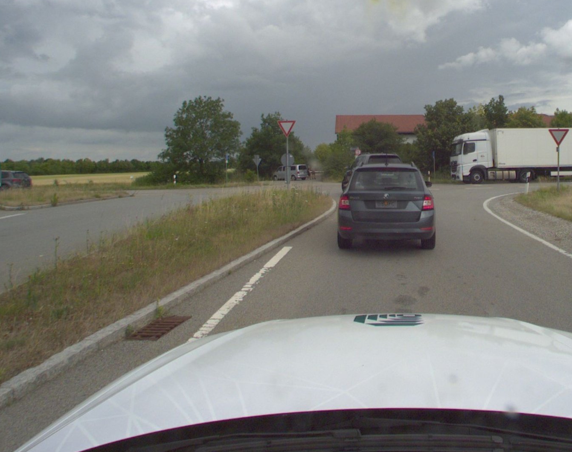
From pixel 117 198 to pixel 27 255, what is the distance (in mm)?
12791

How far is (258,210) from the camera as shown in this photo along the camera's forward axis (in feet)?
36.5

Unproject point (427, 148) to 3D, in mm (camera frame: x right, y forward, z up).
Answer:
(14018, 38795, 7430)

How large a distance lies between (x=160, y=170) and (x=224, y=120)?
7359mm

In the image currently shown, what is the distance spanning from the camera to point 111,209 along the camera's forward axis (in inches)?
633

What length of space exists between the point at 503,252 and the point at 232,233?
15.8 feet

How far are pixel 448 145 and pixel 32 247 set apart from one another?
35.1 meters

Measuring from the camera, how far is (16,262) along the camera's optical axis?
785cm

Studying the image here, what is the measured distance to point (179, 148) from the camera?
4095 centimetres

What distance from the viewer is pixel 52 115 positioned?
3.76 meters

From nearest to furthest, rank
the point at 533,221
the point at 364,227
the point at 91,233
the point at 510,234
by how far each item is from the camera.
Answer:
1. the point at 364,227
2. the point at 510,234
3. the point at 533,221
4. the point at 91,233

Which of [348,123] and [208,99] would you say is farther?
[348,123]

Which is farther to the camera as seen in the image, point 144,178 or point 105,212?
point 144,178

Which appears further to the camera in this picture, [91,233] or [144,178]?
[144,178]

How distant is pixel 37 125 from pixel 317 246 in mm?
4465

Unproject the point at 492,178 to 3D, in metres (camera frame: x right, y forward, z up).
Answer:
(14.72, 27.30, 3.12)

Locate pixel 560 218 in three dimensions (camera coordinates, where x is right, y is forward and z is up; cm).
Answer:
(695, 943, 9)

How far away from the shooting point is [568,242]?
6.95 meters

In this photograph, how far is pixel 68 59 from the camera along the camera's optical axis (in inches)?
144

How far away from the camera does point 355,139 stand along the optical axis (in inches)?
1863

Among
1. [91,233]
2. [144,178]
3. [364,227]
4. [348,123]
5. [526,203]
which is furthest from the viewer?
[348,123]

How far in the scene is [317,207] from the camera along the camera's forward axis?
11.8 meters

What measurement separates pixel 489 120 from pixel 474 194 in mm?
33249
